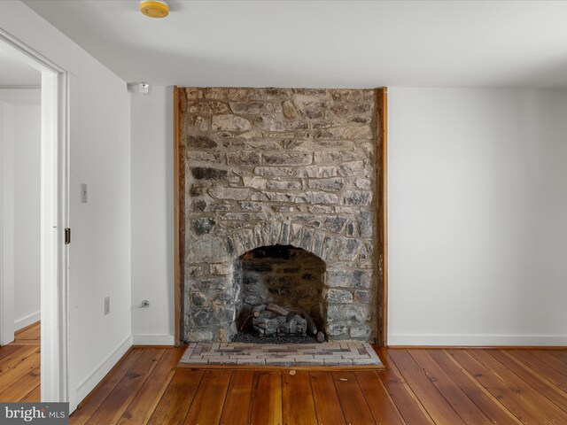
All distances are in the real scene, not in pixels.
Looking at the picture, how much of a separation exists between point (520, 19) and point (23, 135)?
4158mm

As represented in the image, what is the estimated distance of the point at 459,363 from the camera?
3035 mm

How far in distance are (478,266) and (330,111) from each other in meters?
1.84

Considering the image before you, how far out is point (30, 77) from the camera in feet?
10.5

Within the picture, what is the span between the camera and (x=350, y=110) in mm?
3316

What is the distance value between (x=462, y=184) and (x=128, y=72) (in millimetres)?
2838

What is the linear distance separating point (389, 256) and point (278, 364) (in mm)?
1273

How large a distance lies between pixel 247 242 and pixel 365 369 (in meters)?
1.34

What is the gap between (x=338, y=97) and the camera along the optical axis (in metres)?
3.31

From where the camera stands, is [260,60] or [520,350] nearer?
[260,60]

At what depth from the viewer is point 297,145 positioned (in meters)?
3.30

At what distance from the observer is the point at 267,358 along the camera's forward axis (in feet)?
9.95

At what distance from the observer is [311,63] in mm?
2697

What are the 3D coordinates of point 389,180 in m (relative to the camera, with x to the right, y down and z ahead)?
(0.90, -0.27, 3.32)

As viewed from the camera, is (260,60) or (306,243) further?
(306,243)

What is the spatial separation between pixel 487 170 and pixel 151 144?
2856mm

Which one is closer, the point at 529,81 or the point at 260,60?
the point at 260,60

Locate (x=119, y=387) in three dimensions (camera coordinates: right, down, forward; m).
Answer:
(-1.10, 1.17, 2.63)

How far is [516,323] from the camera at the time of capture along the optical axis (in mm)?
3355

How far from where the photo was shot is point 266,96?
329cm

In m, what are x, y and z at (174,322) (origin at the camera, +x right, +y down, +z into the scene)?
(-0.92, 0.93, 3.31)
